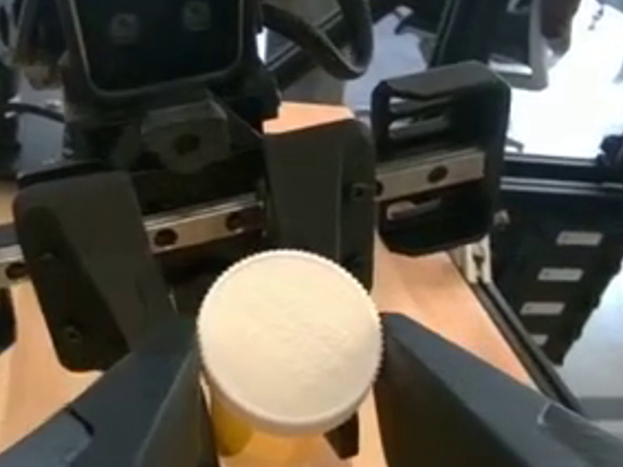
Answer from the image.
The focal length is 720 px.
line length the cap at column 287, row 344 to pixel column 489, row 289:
47.1 cm
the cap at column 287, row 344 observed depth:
9.4 cm
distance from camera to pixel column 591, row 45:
372.2 cm
